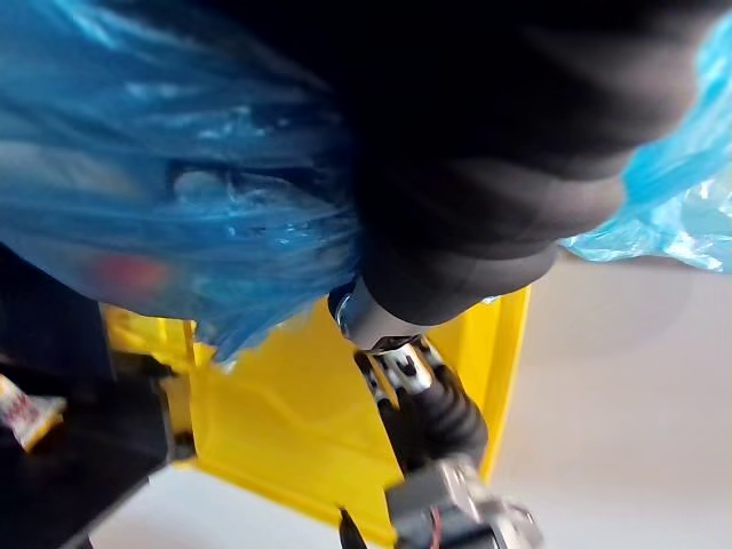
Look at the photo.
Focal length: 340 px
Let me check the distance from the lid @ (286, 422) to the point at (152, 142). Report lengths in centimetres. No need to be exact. The lid @ (286, 422) and the point at (152, 142) sit about 34 centimetres from each other.
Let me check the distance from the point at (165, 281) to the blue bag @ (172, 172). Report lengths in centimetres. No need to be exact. The point at (165, 281) and the blue bag @ (172, 172) sit about 4 centimetres from each other.
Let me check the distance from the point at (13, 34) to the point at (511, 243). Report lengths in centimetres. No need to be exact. The point at (13, 34) and the point at (511, 243) sit about 10 centimetres from each other.
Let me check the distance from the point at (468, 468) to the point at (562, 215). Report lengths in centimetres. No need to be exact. The point at (468, 468) and the point at (562, 215) sit about 16 centimetres from each other.
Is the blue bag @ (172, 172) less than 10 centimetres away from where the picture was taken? Yes.
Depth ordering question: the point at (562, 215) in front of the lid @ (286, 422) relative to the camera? Yes.
